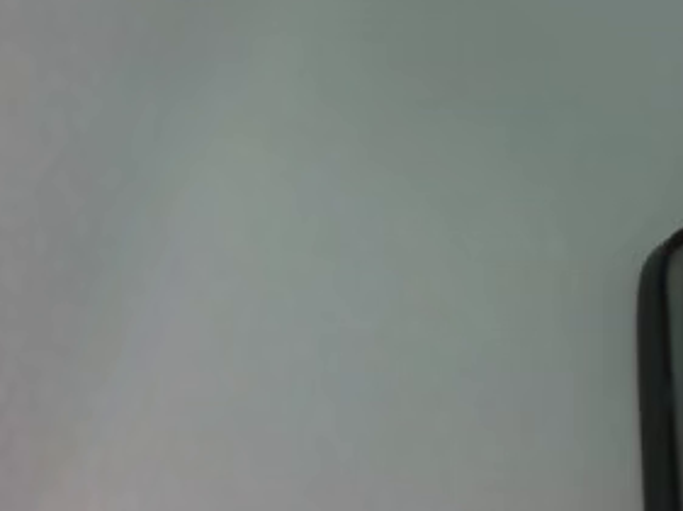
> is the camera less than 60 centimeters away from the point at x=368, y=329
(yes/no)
yes
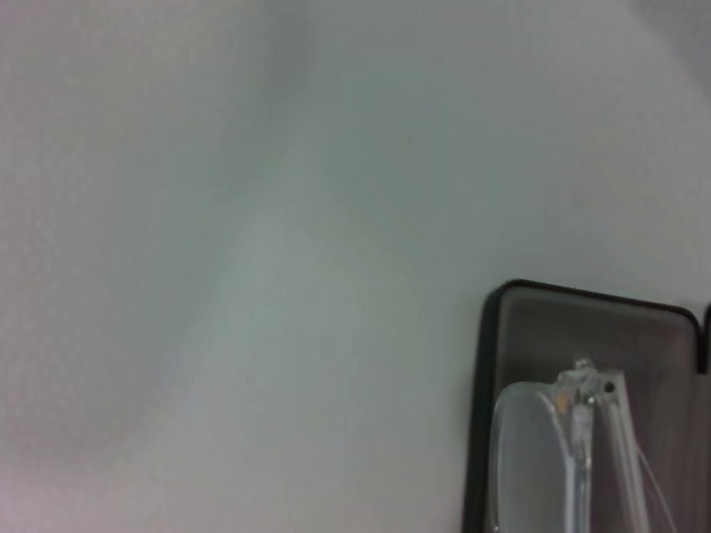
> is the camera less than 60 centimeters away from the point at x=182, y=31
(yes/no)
yes
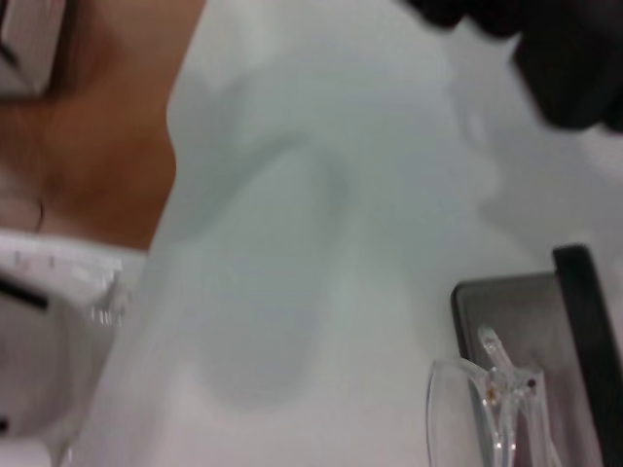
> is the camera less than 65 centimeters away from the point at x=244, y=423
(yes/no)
yes
